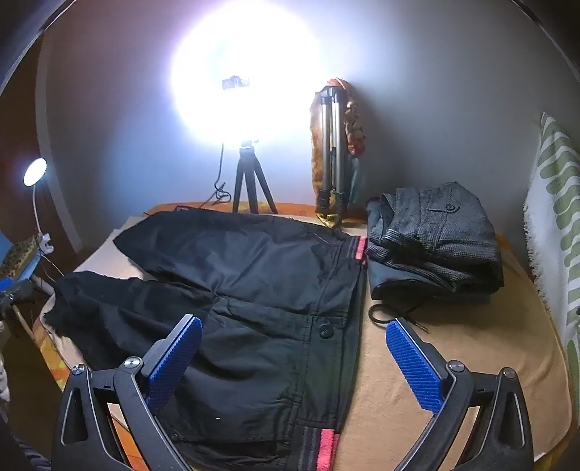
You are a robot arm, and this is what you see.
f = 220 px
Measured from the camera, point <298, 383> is 204 mm away.
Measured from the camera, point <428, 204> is 332 mm away.
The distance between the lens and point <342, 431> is 150 mm.
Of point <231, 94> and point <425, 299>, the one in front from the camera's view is point <425, 299>.
